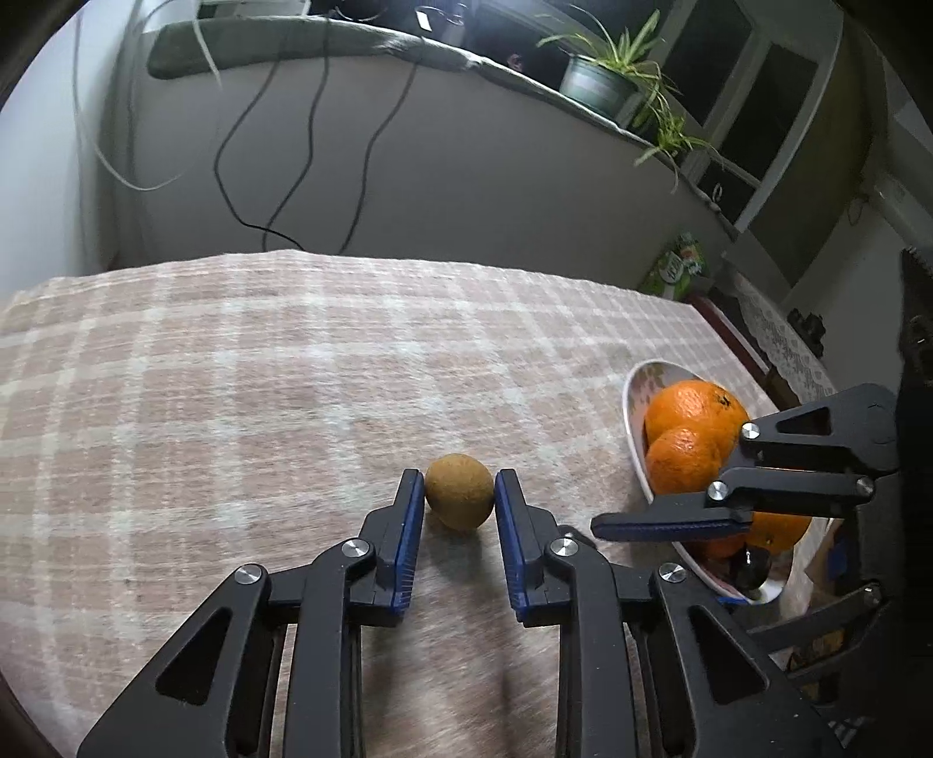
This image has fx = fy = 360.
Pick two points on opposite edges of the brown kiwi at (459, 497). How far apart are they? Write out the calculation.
Physical size ≈ 2.9 cm
Edge pixels: (459, 453), (459, 532)
Apparent size = 532 - 453 = 79 px
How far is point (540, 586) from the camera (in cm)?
7.2
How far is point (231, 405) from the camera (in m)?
0.13
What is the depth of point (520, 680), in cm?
9.7
